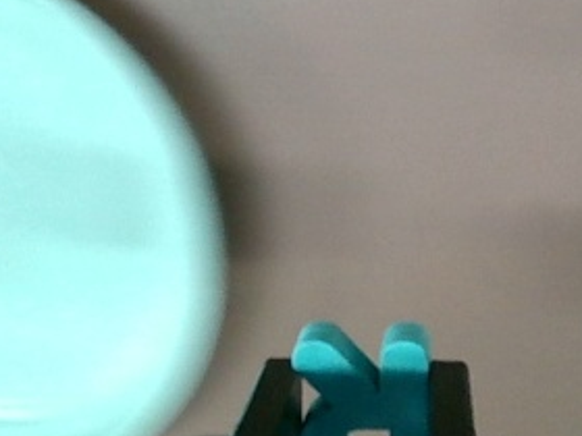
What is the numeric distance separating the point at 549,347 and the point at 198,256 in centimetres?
12.6

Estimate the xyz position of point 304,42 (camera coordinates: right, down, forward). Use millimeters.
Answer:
(5, -58, 264)

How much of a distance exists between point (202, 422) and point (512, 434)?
11.7 cm

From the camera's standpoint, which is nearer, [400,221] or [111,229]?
[400,221]

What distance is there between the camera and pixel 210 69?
0.28 m

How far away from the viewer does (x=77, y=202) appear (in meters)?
0.30

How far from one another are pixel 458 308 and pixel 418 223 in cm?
3.4

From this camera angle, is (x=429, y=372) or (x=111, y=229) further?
(x=111, y=229)

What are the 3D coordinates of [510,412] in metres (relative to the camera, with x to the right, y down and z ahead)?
(0.079, 0.070, 0.292)

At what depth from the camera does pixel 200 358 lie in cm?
29.0

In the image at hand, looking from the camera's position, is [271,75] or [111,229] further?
[111,229]

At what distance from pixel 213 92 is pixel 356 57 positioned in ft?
0.17

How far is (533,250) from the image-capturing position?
26.9 cm

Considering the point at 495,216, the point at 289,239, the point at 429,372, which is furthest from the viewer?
the point at 289,239

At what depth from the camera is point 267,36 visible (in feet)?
0.88

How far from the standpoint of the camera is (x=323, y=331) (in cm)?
15.2

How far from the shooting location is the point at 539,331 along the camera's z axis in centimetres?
27.8

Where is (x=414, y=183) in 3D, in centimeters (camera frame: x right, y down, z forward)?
(4.2, -1.2, 27.1)

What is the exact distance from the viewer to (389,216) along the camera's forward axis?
0.910 feet

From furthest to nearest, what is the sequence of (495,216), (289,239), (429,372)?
(289,239)
(495,216)
(429,372)

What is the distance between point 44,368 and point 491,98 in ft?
0.64

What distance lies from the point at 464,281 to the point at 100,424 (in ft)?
0.47

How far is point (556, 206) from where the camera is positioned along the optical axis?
26.2 centimetres
